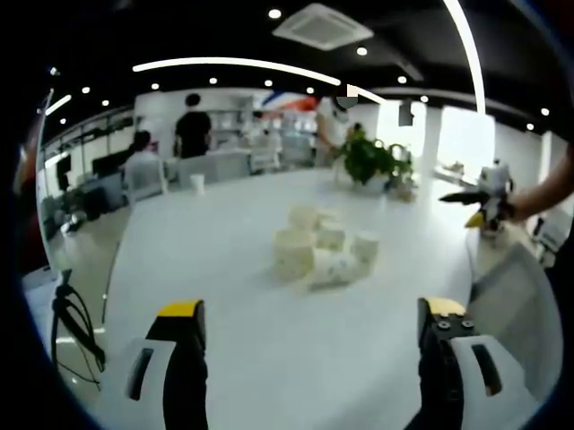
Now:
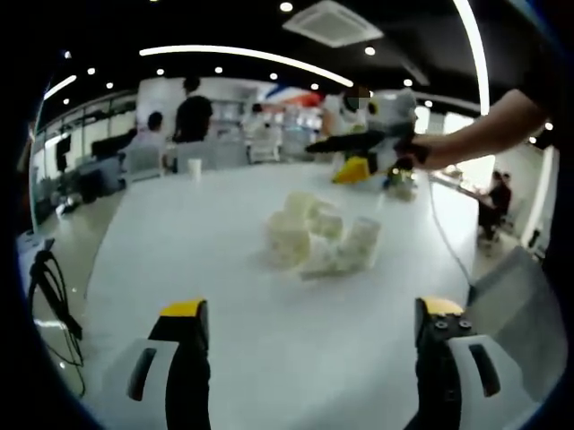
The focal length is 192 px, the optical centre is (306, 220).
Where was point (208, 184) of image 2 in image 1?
[212, 199]
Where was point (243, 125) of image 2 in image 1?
[242, 134]
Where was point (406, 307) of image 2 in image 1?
[409, 312]
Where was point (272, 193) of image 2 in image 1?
[275, 204]
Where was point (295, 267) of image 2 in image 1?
[301, 280]
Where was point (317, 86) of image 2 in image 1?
[312, 90]
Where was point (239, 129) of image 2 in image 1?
[238, 138]
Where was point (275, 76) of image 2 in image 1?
[270, 83]
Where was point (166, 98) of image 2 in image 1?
[163, 111]
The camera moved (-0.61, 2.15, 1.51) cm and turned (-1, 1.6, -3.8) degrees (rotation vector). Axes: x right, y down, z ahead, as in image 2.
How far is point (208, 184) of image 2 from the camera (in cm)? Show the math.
Match in image 1: (212, 199)
Lens distortion: too large to triangulate
Depth by eye ~ 73.2 cm
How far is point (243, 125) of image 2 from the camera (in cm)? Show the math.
Match in image 1: (242, 134)
Lens distortion: too large to triangulate
Depth by eye ~ 406.0 cm
